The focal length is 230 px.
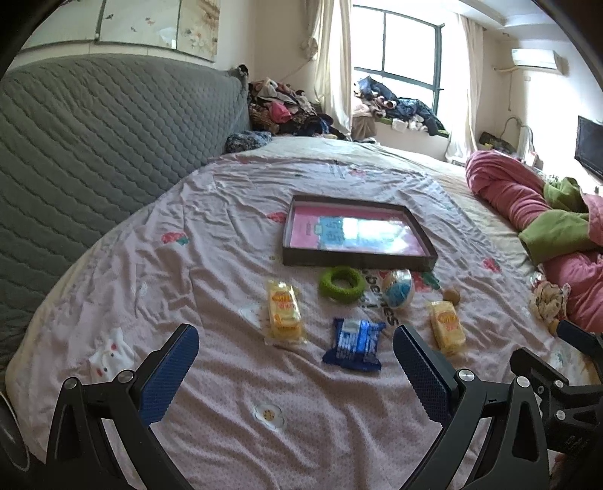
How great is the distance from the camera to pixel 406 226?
0.527 metres

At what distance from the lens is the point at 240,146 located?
1180mm

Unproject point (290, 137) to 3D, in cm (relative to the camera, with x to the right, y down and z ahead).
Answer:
(-5.9, -89.6, 156.8)

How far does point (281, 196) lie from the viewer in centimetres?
62.1

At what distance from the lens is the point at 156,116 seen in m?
0.605

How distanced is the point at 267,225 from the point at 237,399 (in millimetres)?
372

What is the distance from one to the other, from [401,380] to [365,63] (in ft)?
12.137

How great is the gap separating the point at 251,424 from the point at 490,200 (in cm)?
113.1

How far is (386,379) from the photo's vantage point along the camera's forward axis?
0.734 feet

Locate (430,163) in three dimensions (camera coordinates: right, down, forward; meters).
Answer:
(0.877, -0.630, 1.270)

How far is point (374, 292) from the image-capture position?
0.360 metres

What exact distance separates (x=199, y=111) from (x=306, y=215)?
0.844m

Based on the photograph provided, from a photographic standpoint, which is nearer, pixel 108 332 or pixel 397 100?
pixel 108 332

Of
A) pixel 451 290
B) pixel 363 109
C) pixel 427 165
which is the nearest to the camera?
pixel 451 290

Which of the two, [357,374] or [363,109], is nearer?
[357,374]

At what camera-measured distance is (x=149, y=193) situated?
63.5 centimetres

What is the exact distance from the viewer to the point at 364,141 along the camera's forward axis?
7.186ft

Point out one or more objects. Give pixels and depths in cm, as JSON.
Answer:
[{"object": "bed", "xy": [211, 241], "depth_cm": 44.4}, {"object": "blue snack packet", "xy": [354, 343], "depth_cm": 25.3}, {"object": "shallow box tray", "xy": [358, 259], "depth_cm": 40.0}]
